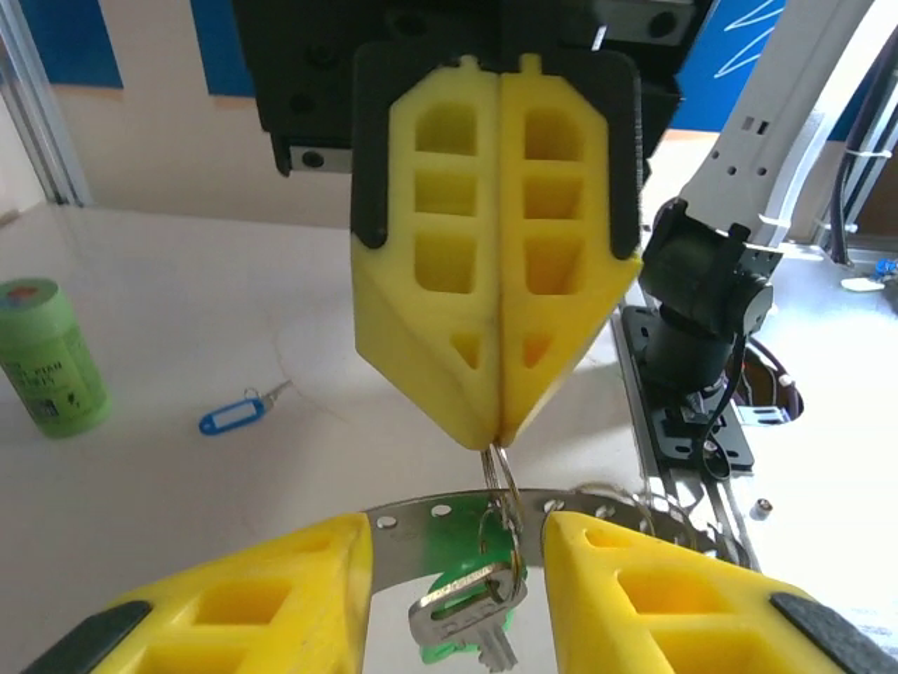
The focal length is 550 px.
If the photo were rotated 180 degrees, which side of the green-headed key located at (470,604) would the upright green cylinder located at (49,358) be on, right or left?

Right

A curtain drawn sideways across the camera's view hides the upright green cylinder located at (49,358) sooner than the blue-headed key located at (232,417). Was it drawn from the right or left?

Left

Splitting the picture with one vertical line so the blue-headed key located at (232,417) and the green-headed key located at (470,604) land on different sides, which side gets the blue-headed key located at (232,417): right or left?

Left

